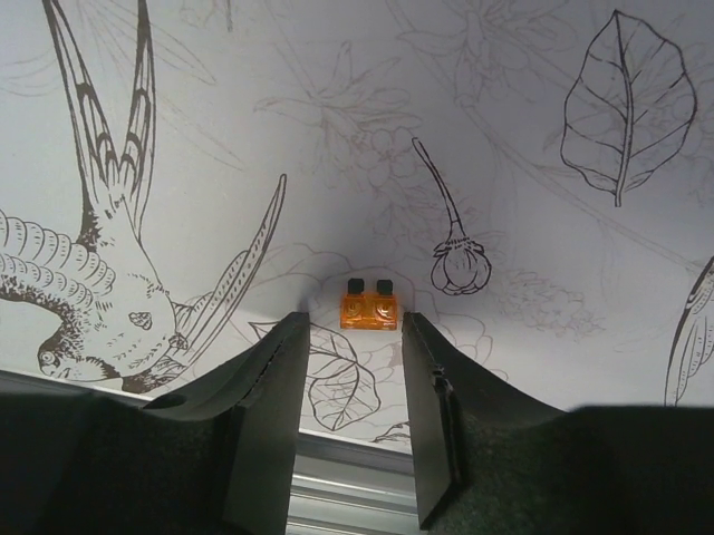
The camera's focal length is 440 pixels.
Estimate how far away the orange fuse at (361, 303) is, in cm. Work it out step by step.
Real size ~ 1.8 cm
Opposite edges: (342, 303), (396, 305)
Size in the image = sqrt((396 - 342)**2 + (305 - 303)**2) = 54 px
Distance from the camera = focal length * real size / size in the image = 440 * 1.8 / 54 = 14.7 cm
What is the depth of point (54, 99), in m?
0.110
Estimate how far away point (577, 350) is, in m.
0.158
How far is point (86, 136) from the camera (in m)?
0.115
